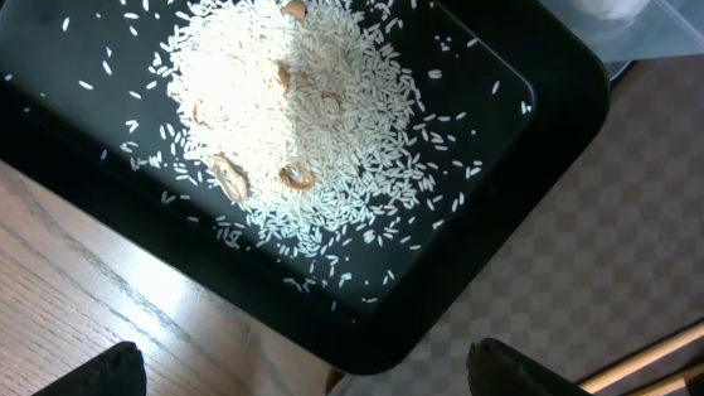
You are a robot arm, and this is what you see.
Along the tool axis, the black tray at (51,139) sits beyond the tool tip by 13.5 cm.
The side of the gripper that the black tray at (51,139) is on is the left.
